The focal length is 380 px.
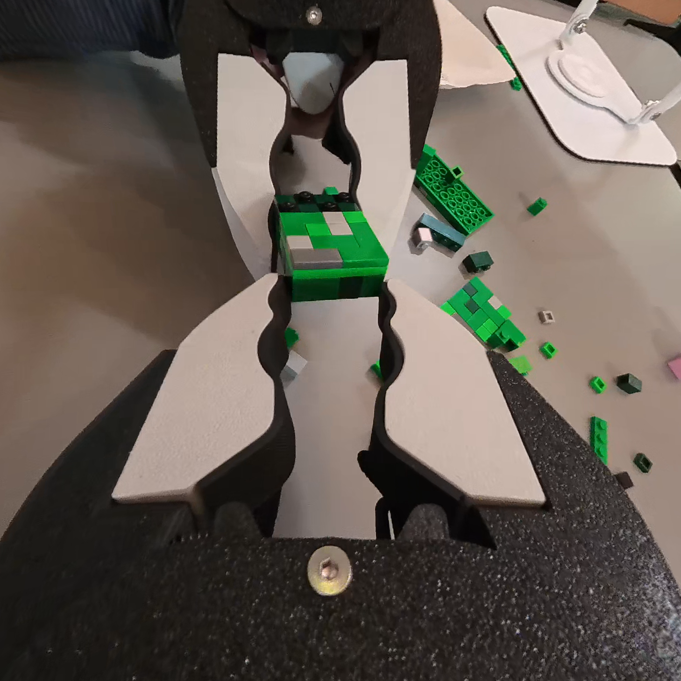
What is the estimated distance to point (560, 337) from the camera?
24.8 cm

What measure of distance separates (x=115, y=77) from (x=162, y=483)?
262 mm

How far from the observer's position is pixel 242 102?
136 mm

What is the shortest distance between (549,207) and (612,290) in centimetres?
7.9

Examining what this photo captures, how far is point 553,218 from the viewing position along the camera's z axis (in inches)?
11.51

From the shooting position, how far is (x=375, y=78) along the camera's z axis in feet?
0.45

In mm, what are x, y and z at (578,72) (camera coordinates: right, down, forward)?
(249, -282, 377)

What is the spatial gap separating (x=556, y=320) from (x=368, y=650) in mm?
255

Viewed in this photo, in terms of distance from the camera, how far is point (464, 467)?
69 mm

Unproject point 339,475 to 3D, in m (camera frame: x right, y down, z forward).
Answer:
(0.000, 0.060, 0.176)

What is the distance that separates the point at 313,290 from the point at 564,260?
0.24m

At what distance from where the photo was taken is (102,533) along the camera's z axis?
2.30 inches

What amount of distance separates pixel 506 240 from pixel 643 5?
0.53 metres

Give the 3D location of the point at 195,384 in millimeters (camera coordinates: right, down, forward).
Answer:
(-32, 9, 83)

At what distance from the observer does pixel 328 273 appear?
4.73 inches

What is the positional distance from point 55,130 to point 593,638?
276 millimetres

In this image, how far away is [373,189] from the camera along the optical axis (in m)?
0.15

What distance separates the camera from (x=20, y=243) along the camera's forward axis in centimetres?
16.7
